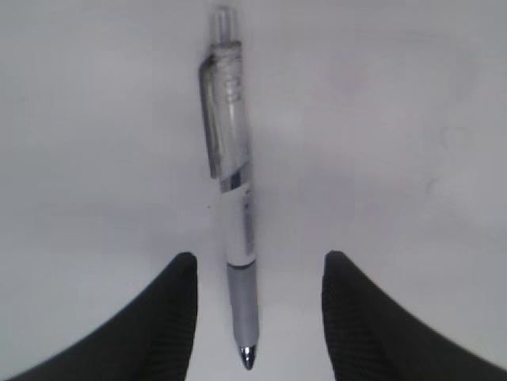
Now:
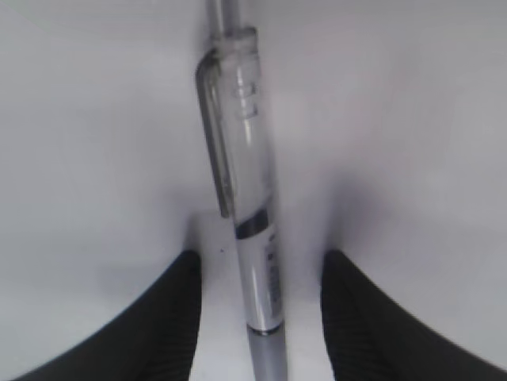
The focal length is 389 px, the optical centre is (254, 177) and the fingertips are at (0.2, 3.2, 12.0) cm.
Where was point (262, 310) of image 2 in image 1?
[238, 249]
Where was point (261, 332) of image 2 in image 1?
[237, 267]
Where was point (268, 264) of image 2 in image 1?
[244, 212]
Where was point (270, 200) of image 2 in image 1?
[247, 164]
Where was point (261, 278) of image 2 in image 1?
[238, 223]
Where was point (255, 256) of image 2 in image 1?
[234, 205]
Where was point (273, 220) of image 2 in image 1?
[250, 179]
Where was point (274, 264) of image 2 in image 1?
[249, 213]
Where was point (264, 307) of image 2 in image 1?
[240, 247]
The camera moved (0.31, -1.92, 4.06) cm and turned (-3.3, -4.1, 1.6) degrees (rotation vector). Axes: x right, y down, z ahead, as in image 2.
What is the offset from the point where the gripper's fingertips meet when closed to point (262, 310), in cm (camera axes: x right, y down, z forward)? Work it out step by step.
In image 1: (238, 249)
Lens distortion: small
Corrected for the turn = (238, 249) rotated by (3.3, 4.1, -1.6) degrees = (268, 226)
Disparity in y = 226 - 310 = -84 px
Pixels from centre = 226 - 177 = 49 px
Depth = (focal length * move down - pixels from centre * move ahead) / disparity = (389 * (-1.92) - 49 * 4.06) / (-84) = (-746.88 - 198.94) / (-84) = -945.82 / (-84) = 11.3 cm
Right of the camera = (x - centre x) * depth / focal length = (262 - 254) * 11.3 / 389 = 0.2 cm
Down from the camera = (y - centre y) * depth / focal length = (310 - 177) * 11.3 / 389 = 3.9 cm
Offset = (right, down, depth) - fingertips = (0.2, 3.9, 11.3) - (0.2, 3.2, 12.0) = (0.0, 0.7, -0.7) cm
Between the fingers? yes
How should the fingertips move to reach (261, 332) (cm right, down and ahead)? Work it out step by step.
In image 1: (237, 267)
Lens distortion: small
Corrected for the turn = (237, 267) rotated by (3.3, 4.1, -1.6) degrees = (267, 244)
Disparity in y = 244 - 332 = -88 px
Pixels from centre = 244 - 177 = 67 px
Depth = (focal length * move down - pixels from centre * move ahead) / disparity = (389 * (-1.92) - 67 * 4.06) / (-88) = (-746.88 - 272.02) / (-88) = -1018.9 / (-88) = 11.6 cm
Right of the camera = (x - centre x) * depth / focal length = (261 - 254) * 11.6 / 389 = 0.2 cm
Down from the camera = (y - centre y) * depth / focal length = (332 - 177) * 11.6 / 389 = 4.6 cm
Offset = (right, down, depth) - fingertips = (0.2, 4.6, 11.6) - (0.2, 3.2, 12.0) = (0.0, 1.4, -0.4) cm
Between the fingers? maybe
